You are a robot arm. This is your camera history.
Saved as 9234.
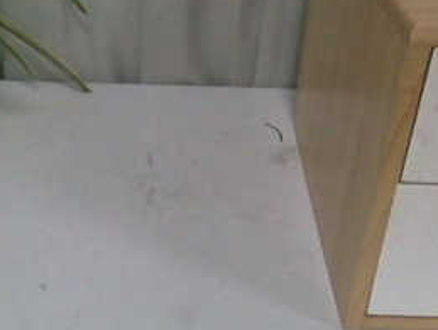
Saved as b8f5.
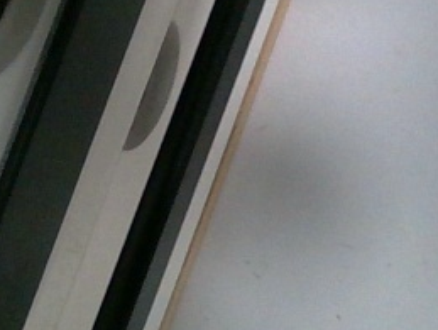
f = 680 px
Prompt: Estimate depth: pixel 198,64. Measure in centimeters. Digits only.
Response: 14.0

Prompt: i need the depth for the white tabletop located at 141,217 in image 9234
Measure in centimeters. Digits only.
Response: 53.0

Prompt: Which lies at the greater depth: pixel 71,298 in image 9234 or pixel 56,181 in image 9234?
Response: pixel 56,181 in image 9234

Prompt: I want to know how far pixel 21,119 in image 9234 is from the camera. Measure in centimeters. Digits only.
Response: 63.1

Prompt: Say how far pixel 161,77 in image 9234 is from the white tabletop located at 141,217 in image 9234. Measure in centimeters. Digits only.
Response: 22.3

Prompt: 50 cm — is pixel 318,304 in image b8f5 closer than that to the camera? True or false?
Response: True.

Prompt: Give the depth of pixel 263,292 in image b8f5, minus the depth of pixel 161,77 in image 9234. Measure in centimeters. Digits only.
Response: -40.8

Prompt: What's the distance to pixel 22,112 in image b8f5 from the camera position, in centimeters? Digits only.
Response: 13.4

